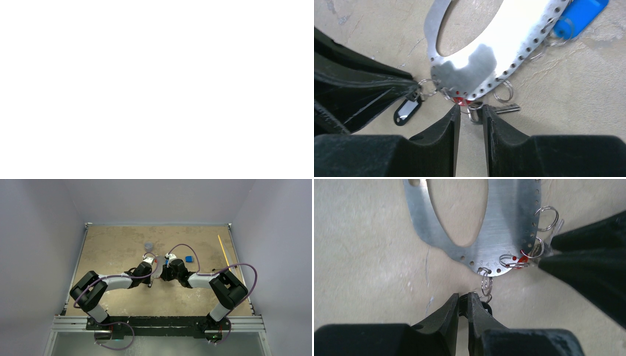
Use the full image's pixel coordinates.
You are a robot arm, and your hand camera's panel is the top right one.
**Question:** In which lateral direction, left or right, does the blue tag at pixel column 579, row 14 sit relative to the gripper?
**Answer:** right

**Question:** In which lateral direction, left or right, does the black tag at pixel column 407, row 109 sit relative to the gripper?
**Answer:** left

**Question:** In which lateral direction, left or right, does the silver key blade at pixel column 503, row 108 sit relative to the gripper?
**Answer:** right

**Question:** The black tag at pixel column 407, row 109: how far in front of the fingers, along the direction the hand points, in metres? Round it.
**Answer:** roughly 0.02 metres

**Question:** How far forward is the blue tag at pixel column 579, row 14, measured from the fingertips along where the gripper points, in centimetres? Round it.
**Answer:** roughly 4 centimetres

